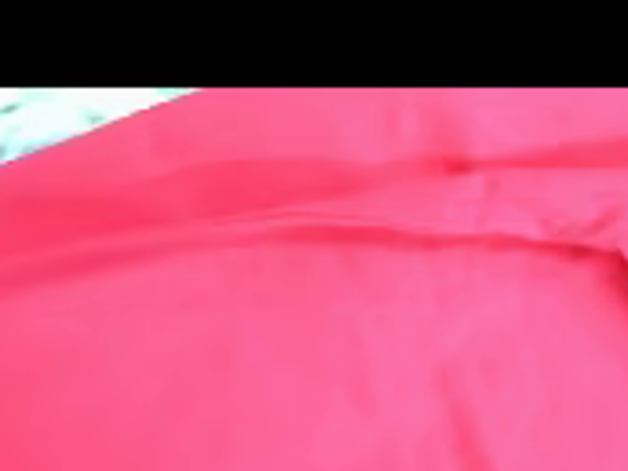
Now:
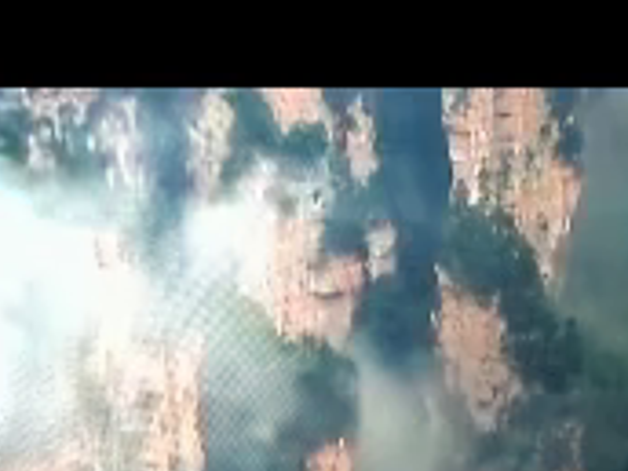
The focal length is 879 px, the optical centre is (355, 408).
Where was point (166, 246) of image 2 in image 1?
out of view
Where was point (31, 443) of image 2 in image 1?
out of view
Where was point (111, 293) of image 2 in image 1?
out of view
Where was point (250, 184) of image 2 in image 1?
out of view
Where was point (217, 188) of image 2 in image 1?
out of view
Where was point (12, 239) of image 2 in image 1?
out of view
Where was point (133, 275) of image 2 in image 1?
out of view
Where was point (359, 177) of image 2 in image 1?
out of view
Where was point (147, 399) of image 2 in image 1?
out of view
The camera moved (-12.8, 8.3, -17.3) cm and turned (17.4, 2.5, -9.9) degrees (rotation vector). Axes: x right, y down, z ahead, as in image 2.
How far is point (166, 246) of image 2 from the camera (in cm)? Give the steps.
Match in image 1: out of view, so can't triangulate
Estimated depth ≈ 30.8 cm
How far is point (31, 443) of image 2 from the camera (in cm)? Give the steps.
Match in image 1: out of view, so can't triangulate
Estimated depth ≈ 30.3 cm
